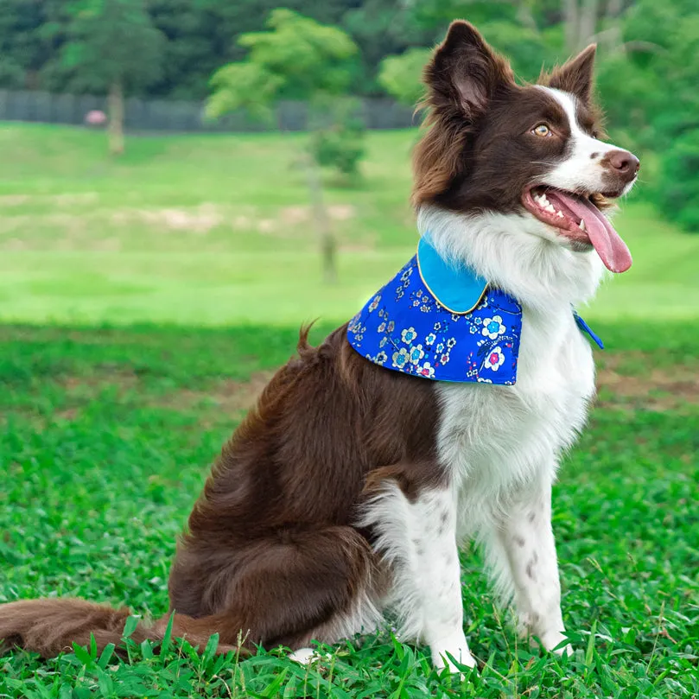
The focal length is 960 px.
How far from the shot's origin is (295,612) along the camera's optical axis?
3260 millimetres

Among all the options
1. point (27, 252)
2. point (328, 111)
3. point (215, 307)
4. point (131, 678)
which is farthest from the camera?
point (328, 111)

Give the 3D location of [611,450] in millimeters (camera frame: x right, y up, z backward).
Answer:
(2191, -846, -8062)

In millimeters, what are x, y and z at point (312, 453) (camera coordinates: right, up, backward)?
(-129, -361, -3354)

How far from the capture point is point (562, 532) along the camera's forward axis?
5.32 metres

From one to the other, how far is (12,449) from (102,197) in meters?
23.1

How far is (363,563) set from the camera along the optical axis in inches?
130

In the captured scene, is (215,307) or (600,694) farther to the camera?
(215,307)

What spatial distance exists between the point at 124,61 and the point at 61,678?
29.9m

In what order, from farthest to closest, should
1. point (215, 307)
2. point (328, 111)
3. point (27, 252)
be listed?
point (328, 111), point (27, 252), point (215, 307)

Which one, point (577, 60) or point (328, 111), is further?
point (328, 111)

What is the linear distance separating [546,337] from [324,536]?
3.33 ft

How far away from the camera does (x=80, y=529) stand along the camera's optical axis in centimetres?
530

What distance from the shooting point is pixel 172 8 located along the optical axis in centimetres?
3002

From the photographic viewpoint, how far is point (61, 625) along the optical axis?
3.29 m

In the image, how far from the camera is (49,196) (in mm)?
28438

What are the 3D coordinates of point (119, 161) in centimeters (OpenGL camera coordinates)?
(-779, 639, -3266)

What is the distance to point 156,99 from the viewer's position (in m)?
33.9

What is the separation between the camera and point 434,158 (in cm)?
327

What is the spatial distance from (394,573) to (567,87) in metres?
1.82

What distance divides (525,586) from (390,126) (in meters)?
33.8

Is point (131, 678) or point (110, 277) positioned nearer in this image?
point (131, 678)

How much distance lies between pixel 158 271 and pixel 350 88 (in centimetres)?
1099
